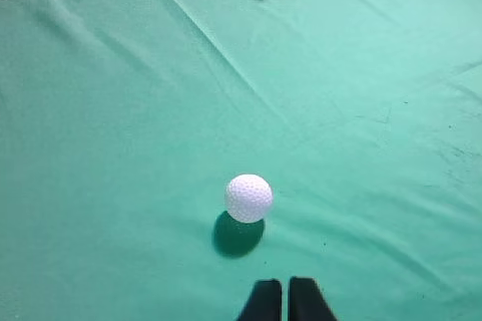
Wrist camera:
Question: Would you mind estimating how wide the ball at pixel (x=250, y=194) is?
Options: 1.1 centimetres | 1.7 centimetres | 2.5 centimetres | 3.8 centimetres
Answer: 3.8 centimetres

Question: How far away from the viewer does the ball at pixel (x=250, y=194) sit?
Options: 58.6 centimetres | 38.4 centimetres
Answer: 38.4 centimetres

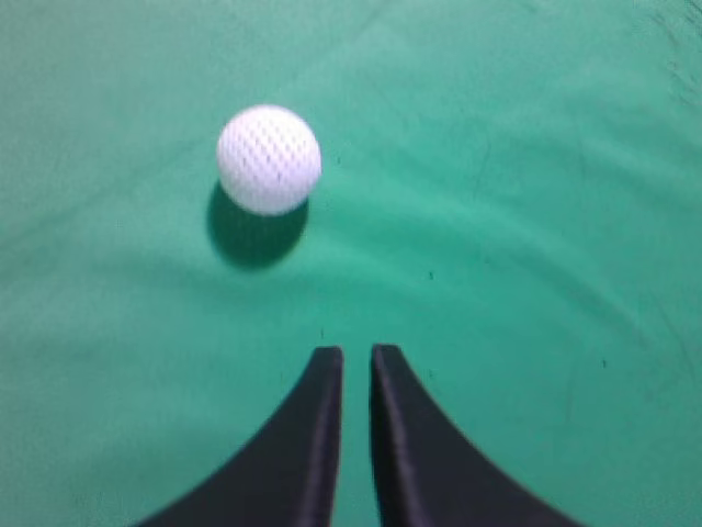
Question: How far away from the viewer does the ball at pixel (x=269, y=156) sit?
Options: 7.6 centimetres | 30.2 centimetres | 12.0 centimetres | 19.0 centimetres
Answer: 19.0 centimetres

